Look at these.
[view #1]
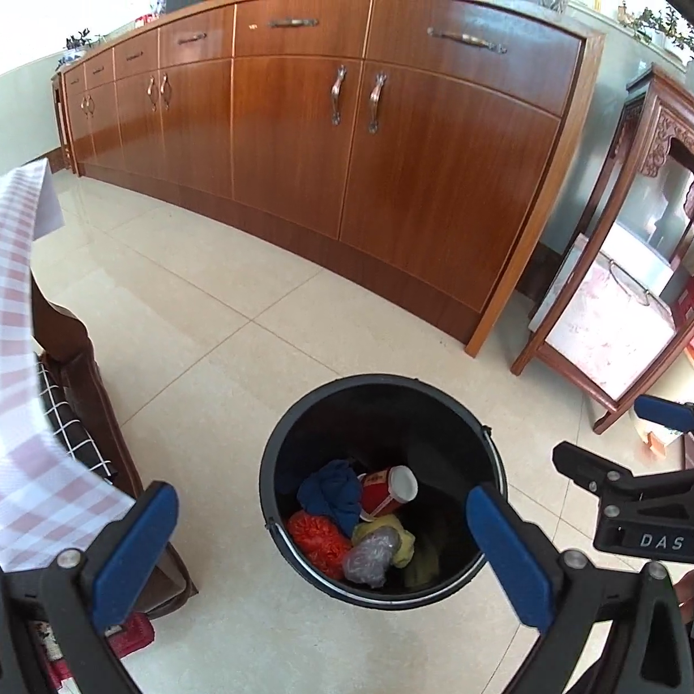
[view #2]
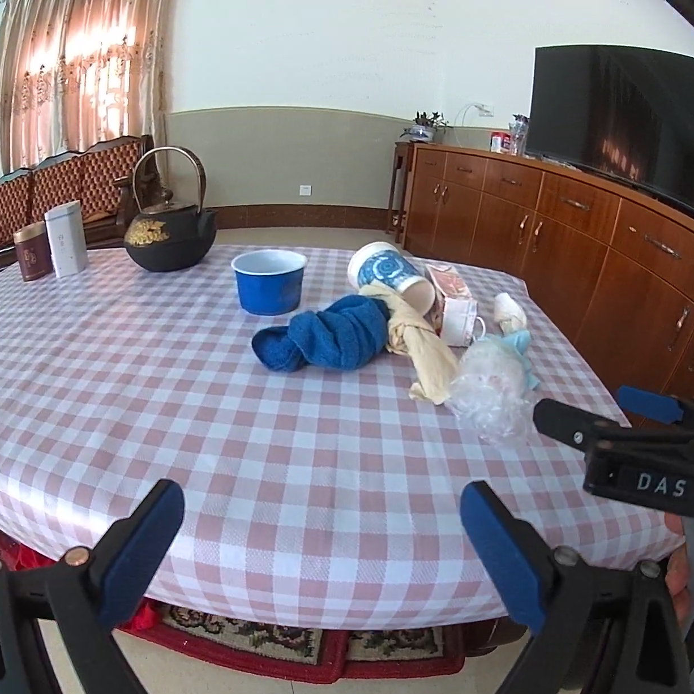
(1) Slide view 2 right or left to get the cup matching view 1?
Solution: Right
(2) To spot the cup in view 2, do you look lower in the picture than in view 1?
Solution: No
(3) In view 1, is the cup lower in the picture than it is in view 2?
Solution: Yes
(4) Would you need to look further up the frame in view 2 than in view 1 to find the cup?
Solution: Yes
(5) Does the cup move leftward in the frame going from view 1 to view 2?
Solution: Yes
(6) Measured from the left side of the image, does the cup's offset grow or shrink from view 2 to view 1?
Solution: Grow
